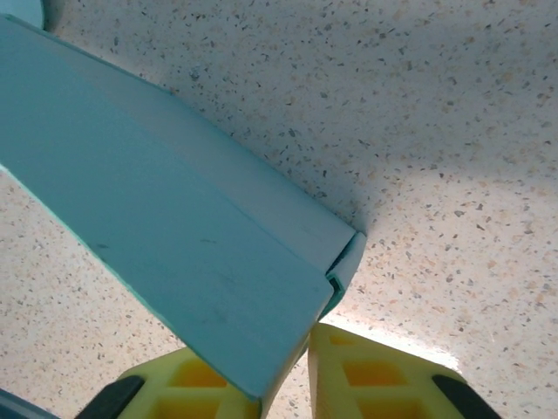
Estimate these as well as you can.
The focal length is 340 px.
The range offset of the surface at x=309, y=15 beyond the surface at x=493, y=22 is 25 mm.
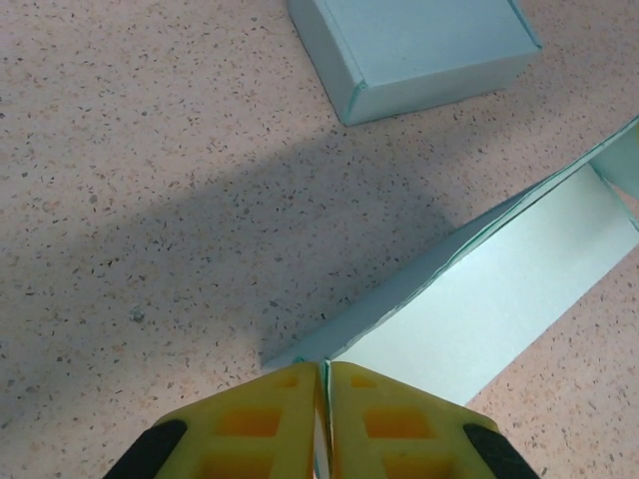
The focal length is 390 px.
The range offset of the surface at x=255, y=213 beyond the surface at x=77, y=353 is 43 mm.
